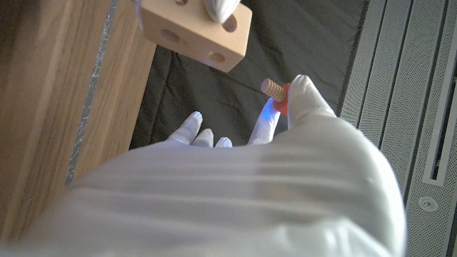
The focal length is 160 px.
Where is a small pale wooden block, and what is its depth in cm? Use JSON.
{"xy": [180, 28], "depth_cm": 8.5}
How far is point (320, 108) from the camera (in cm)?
8.9
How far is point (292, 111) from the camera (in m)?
0.101
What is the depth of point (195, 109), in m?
0.557
